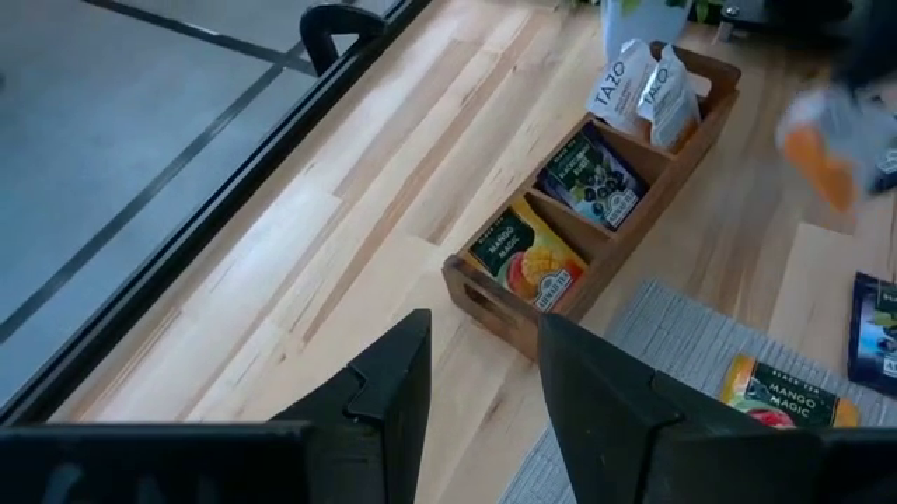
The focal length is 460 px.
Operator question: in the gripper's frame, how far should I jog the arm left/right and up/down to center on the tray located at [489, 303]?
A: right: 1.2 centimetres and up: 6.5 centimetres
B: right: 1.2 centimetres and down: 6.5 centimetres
B

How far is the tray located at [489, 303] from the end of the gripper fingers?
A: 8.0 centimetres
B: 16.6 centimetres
B

